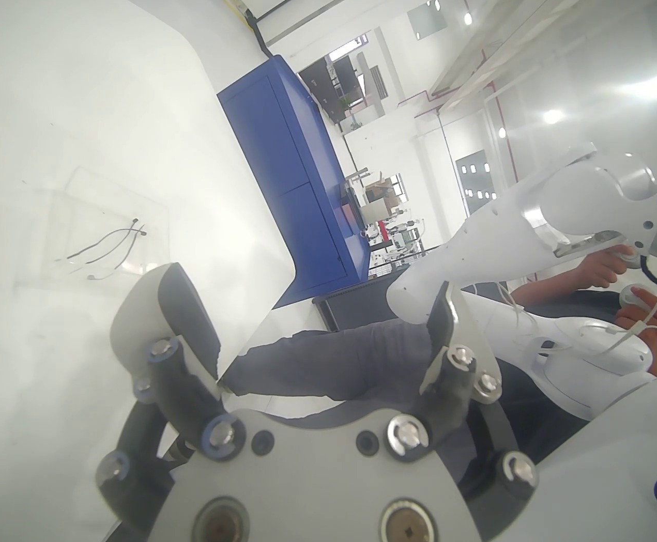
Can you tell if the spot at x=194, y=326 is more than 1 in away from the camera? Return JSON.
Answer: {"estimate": true}
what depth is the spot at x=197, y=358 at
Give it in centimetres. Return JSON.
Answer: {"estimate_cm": 7.9}
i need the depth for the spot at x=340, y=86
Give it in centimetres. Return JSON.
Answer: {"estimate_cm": 377.3}
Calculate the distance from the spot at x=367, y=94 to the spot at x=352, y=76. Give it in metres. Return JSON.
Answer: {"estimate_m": 0.480}
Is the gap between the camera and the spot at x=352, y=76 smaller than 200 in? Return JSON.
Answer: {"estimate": true}
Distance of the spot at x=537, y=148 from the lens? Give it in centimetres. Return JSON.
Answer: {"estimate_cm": 367.6}
